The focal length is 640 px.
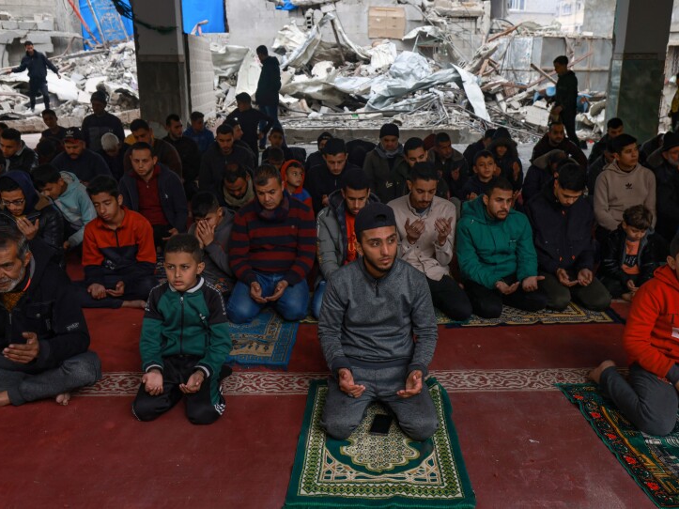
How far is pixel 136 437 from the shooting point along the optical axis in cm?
311

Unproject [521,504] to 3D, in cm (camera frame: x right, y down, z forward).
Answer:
(74, 102, 260)

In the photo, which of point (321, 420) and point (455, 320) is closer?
point (321, 420)

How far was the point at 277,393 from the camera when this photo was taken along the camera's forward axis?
11.6 feet

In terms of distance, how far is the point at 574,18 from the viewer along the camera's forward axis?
42.3 meters

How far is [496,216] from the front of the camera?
455 centimetres

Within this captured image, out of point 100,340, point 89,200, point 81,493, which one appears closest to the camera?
point 81,493

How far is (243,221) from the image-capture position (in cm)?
461

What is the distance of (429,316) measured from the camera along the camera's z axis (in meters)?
3.17

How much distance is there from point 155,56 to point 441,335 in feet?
21.3

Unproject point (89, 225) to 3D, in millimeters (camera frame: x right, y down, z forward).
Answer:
(-1829, -210, 4747)

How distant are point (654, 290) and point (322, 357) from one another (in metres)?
1.92

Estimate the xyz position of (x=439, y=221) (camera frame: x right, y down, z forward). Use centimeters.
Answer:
(73, -24, 462)

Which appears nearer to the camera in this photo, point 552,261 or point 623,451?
point 623,451

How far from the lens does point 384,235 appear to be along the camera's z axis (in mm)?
2995

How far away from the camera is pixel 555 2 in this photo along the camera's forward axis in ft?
131

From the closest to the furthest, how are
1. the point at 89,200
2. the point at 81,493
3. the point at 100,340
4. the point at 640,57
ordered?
the point at 81,493 → the point at 100,340 → the point at 89,200 → the point at 640,57

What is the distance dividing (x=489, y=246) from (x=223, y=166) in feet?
10.4

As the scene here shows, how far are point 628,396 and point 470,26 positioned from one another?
68.7 ft

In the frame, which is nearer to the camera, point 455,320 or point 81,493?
point 81,493

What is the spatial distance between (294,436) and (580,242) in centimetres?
287

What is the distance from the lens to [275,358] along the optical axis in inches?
154

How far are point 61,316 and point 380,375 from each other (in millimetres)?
1664
